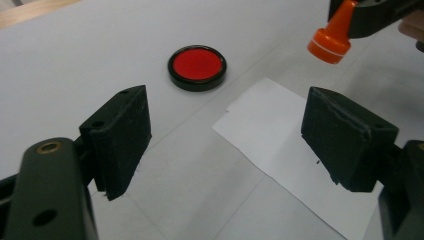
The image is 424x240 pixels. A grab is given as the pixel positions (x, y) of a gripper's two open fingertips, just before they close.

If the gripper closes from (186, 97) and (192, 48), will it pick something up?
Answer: Yes

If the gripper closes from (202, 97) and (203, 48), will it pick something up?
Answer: Yes

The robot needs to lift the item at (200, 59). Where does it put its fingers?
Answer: [[159, 71], [234, 70]]

